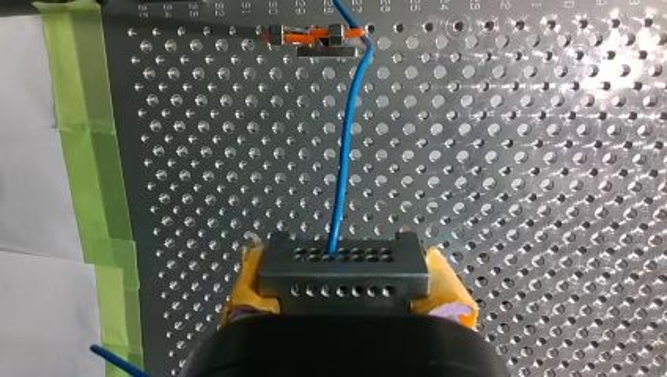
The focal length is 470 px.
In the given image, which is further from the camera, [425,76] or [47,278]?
[47,278]

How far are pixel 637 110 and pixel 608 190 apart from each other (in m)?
0.058

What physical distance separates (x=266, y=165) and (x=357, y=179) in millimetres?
74

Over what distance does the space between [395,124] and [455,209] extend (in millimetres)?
80

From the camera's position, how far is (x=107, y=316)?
0.439 metres

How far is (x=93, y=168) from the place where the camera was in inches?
15.64

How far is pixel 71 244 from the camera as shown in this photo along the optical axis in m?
0.423

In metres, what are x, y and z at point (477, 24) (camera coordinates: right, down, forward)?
(0.096, -0.121, 0.323)

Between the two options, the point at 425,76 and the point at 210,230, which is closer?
the point at 425,76

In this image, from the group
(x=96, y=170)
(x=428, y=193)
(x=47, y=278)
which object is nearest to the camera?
(x=428, y=193)

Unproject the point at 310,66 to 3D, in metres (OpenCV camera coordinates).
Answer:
(-0.018, -0.099, 0.348)

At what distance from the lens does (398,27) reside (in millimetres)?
335

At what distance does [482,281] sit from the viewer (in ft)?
1.247

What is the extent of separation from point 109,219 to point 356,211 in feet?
0.702

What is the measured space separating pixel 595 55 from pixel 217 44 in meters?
0.264

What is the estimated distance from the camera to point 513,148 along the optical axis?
34.4 centimetres

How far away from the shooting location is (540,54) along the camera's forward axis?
0.323m

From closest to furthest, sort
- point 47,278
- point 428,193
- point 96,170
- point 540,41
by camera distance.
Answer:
1. point 540,41
2. point 428,193
3. point 96,170
4. point 47,278

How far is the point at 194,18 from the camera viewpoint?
0.350 meters

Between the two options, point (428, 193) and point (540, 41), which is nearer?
point (540, 41)

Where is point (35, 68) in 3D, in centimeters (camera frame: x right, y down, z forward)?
(-24.0, -10.7, 38.0)

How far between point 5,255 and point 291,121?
0.999ft

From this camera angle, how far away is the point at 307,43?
190 mm
